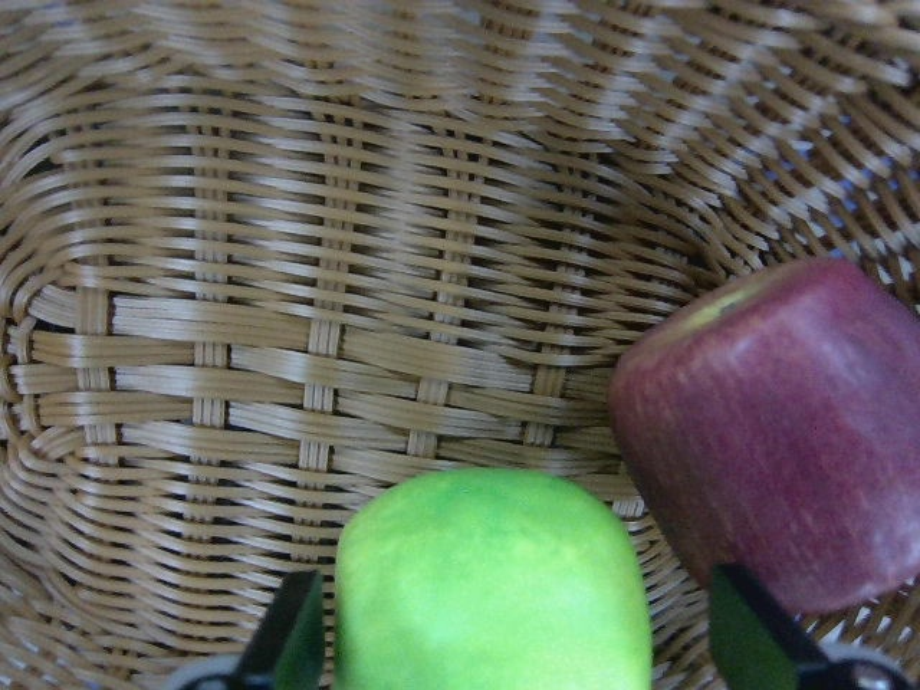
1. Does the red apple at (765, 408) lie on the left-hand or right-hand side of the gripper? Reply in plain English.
The red apple at (765, 408) lies to the gripper's right.
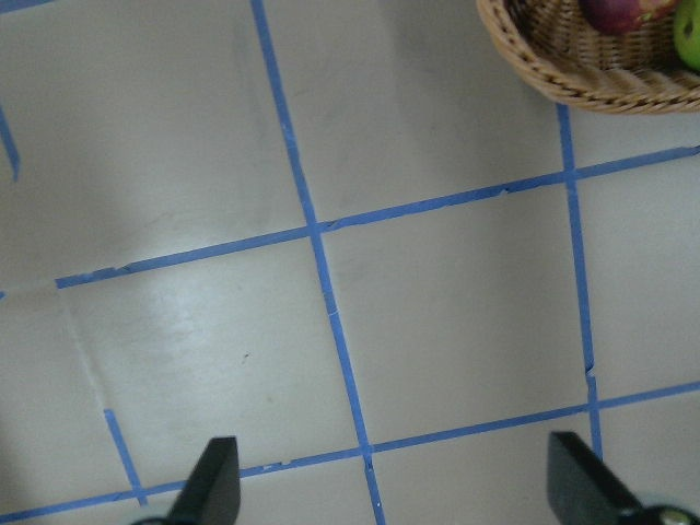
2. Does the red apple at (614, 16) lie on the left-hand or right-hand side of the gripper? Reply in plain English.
The red apple at (614, 16) lies to the gripper's right.
